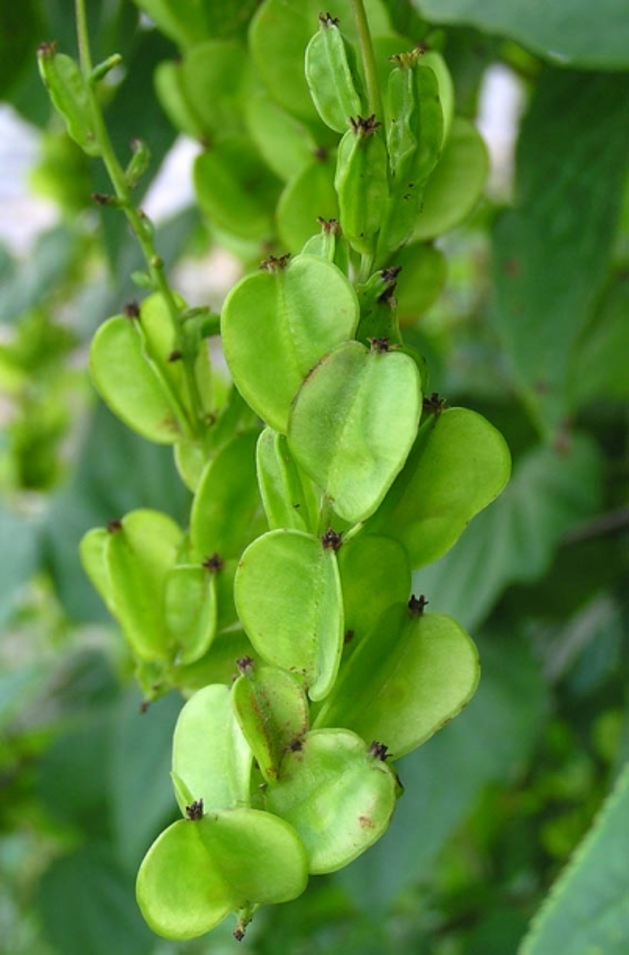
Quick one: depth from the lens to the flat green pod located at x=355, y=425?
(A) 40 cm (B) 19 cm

B

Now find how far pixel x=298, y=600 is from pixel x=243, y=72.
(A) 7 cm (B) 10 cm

B

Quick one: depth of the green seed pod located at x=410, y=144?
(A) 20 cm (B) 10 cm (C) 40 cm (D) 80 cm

A

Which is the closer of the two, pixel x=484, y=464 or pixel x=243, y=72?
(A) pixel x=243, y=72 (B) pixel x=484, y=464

B

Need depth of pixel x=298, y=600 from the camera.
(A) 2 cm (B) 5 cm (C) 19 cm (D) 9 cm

C

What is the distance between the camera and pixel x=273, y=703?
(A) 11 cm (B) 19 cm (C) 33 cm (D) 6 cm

B

